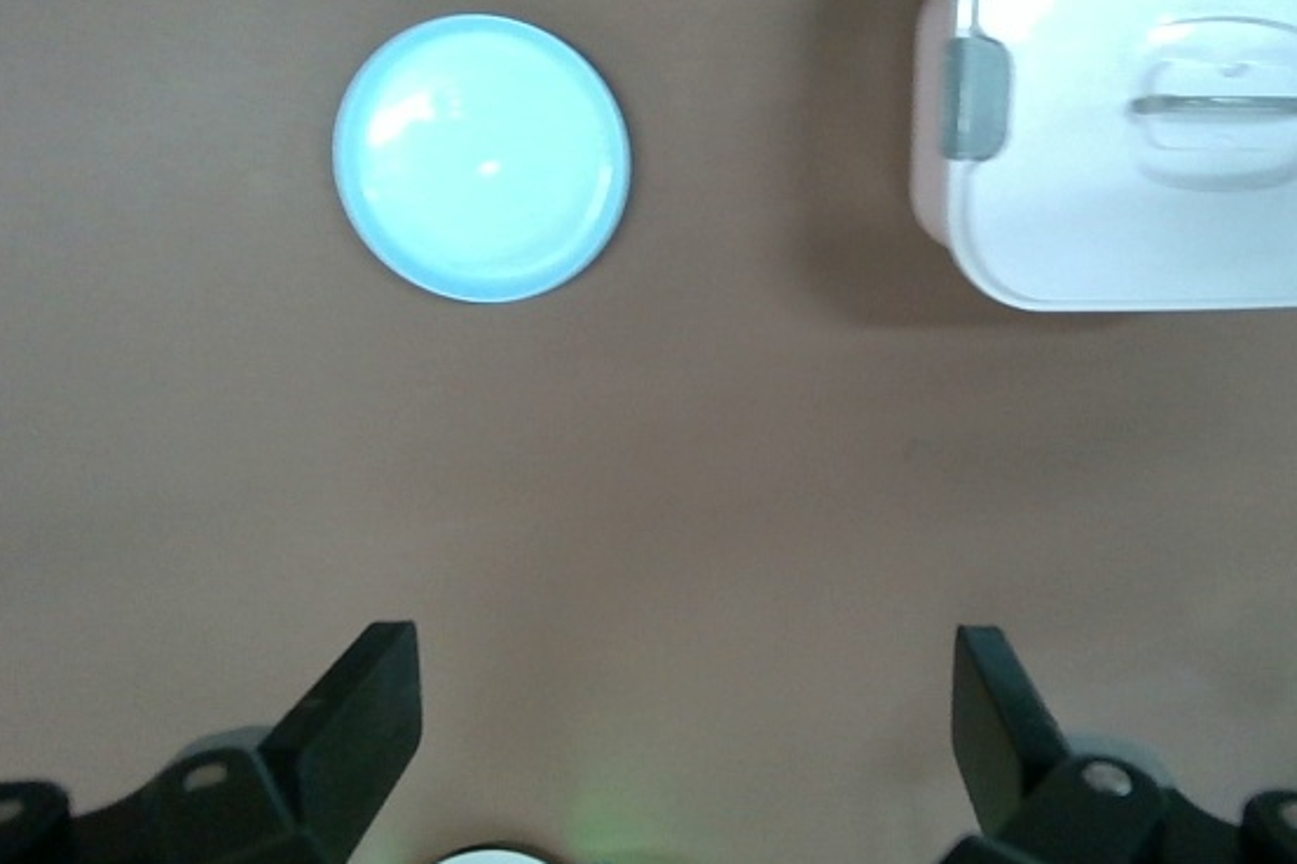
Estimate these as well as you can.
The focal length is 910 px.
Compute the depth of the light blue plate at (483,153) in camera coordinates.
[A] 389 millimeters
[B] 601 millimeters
B

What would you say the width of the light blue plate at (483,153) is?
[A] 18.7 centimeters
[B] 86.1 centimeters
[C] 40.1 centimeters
A

